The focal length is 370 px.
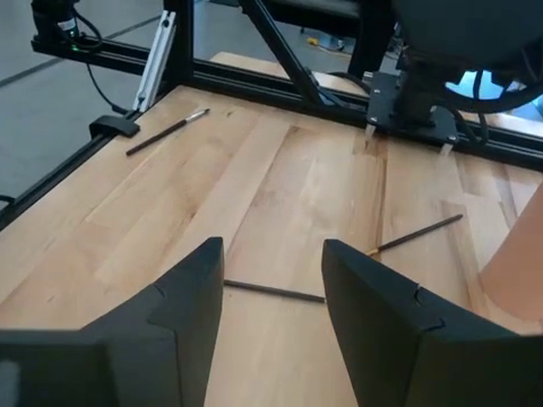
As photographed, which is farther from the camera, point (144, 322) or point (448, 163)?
point (448, 163)

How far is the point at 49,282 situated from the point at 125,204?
0.349 ft

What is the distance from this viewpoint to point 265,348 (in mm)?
268

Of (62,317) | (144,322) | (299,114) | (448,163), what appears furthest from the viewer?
(299,114)

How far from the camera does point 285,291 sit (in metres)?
0.308

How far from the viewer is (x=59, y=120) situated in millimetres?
1956

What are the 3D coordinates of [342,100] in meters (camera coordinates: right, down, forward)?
(0.109, -0.161, 0.581)

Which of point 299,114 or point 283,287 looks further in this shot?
point 299,114

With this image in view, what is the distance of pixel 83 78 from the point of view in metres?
2.380

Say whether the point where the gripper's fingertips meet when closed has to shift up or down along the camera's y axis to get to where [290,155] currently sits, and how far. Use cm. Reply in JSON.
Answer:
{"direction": "up", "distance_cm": 8.0}

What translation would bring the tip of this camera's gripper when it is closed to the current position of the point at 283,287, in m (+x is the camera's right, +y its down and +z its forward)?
(0.007, 0.052, 0.203)

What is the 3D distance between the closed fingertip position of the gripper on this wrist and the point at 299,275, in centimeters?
22.1

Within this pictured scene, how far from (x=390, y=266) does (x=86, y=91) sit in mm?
2424

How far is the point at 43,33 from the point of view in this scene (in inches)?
23.12

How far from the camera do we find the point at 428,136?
51.8cm

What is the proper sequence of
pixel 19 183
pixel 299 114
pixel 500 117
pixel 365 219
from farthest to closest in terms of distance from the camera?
pixel 19 183 → pixel 500 117 → pixel 299 114 → pixel 365 219

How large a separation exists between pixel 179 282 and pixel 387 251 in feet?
1.045

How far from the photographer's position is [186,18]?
521 millimetres

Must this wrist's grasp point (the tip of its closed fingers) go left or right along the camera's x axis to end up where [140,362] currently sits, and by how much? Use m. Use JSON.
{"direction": "left", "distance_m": 0.018}

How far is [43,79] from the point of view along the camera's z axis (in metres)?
2.292

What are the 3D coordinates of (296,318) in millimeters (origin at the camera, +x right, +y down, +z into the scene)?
(20, 91, 291)

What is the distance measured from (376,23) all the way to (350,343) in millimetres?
847

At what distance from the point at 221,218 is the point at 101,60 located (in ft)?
1.390

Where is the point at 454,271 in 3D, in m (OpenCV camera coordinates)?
(0.171, 0.065, 0.356)

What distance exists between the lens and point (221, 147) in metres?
0.462

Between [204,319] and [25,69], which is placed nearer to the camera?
[204,319]

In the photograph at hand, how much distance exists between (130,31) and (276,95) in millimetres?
3128
